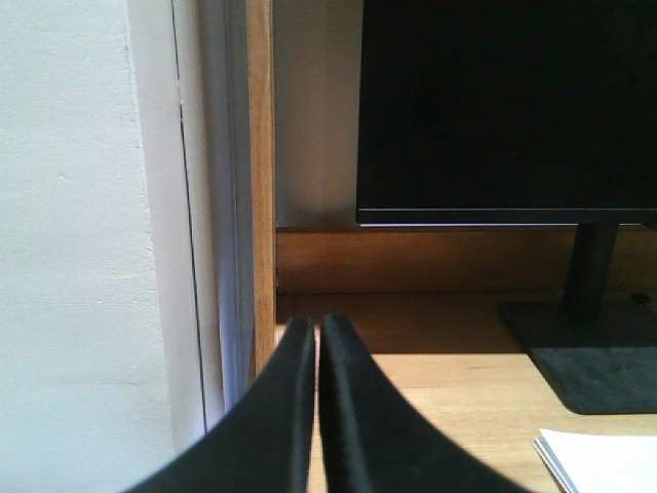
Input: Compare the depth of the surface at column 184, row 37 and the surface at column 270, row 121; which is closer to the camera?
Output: the surface at column 270, row 121
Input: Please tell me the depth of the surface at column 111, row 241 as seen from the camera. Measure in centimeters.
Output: roughly 36.9 cm
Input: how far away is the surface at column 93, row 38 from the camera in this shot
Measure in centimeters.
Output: roughly 32.0 cm
